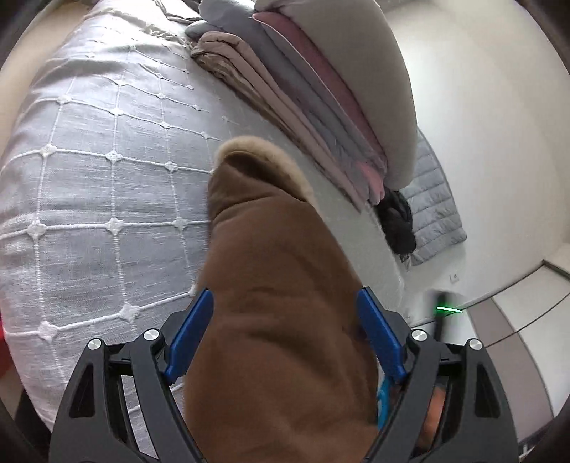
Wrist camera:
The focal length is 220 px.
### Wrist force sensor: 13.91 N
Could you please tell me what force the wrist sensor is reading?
It reads 13.91 N.

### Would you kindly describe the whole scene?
The tilted view shows a bed with a shiny, silvery-grey quilted cover and a brown garment between the two gripper jaws. Folded fabrics and pillows are piled further back, next to a pale wall. The black gripper jaws have blue pads.

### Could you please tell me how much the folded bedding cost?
Sorry, the photo can't show that.

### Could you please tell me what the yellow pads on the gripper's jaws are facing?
The pads on the jaws are actually blue, not yellow, and they face the brown garment.

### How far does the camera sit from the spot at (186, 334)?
80 millimeters

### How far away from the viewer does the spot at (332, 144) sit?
672 millimeters

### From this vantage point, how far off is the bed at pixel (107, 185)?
154 millimeters

